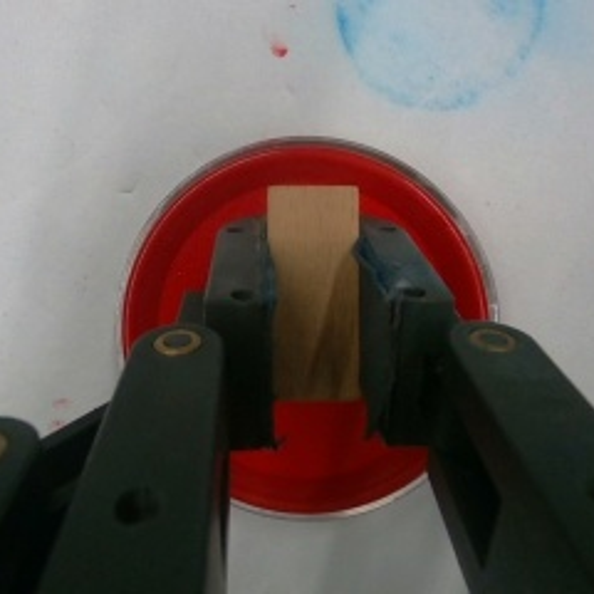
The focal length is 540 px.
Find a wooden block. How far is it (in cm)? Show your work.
Location: (313, 211)
Opposite edges: (313, 186), (313, 399)
Size in pixels = 399 - 186 = 213 px
Actual size ≈ 3.8 cm
Depth = focal length * actual size / size in pixels = 540 * 3.8 / 213 = 9.6 cm
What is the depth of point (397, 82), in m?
0.122
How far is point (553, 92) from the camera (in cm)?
11.9
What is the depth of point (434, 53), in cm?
12.1
